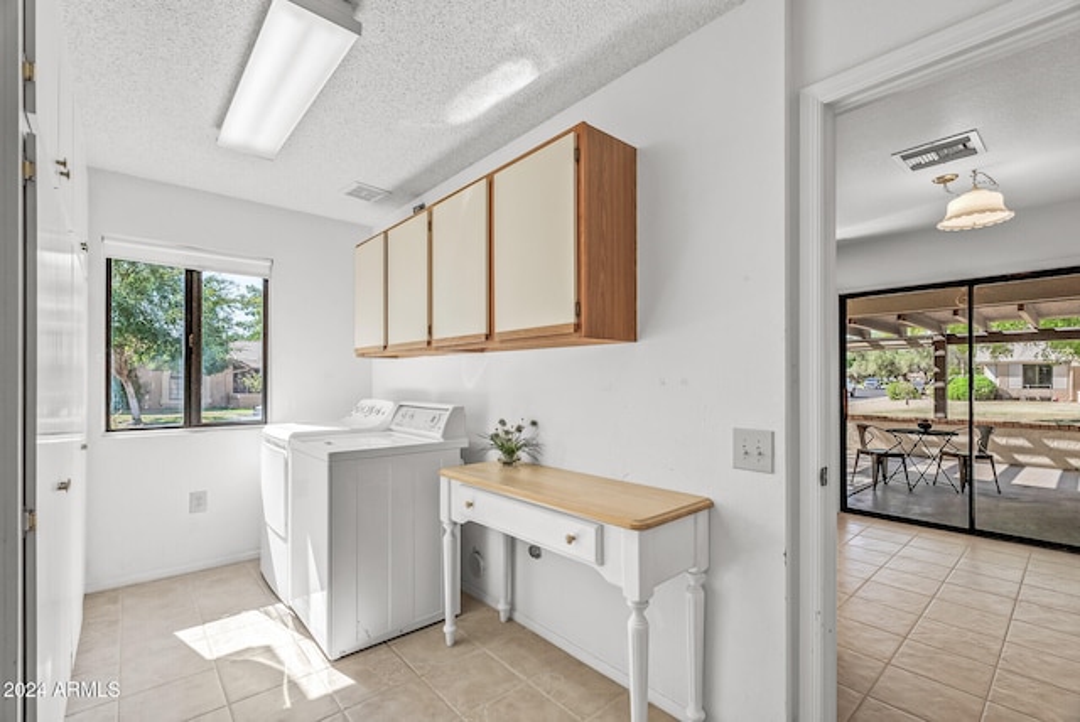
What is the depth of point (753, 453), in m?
1.665
